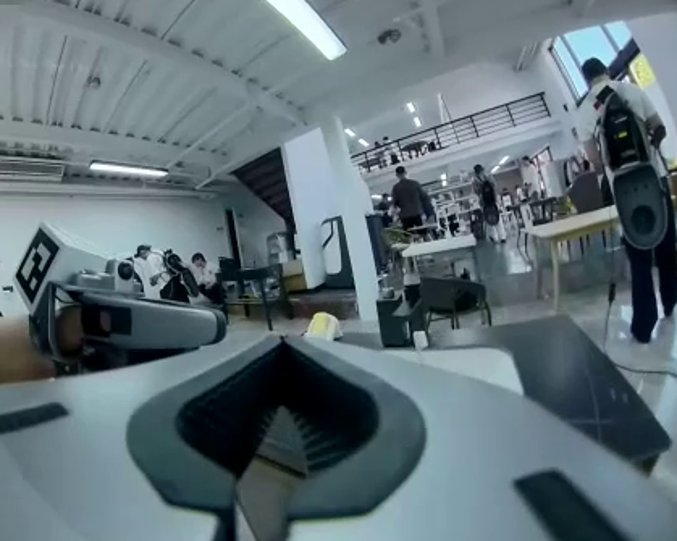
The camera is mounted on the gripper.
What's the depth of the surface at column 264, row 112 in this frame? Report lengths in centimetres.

256.8 centimetres

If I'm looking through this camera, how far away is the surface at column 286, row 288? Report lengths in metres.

3.643 metres

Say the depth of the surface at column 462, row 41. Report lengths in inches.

73.3 inches

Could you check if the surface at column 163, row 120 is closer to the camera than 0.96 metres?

No

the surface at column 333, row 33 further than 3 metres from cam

No

